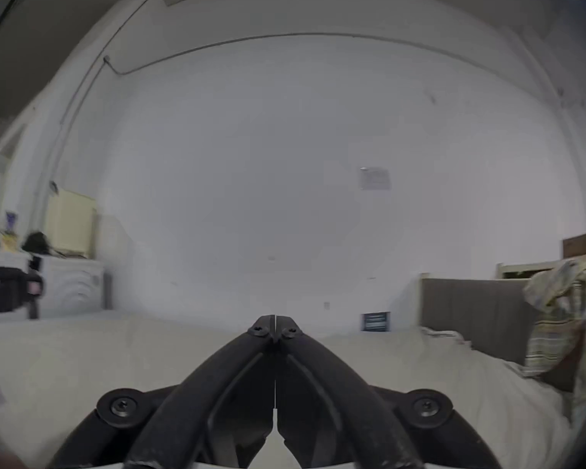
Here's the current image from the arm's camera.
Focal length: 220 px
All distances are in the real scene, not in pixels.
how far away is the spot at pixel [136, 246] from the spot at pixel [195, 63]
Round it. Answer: 2.0 m
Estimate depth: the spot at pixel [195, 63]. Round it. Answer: 1.7 m
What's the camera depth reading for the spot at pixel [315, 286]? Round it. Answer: 1.3 m
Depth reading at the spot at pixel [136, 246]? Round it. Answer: 1.4 m
